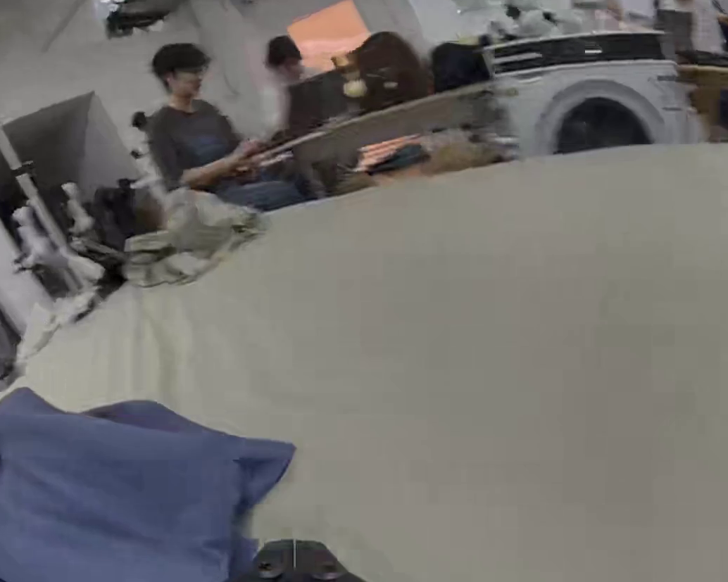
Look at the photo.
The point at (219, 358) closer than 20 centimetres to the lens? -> No
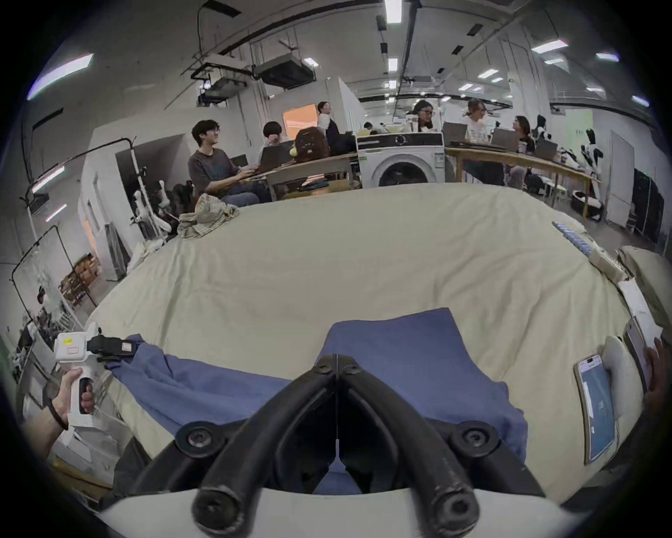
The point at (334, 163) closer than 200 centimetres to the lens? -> Yes
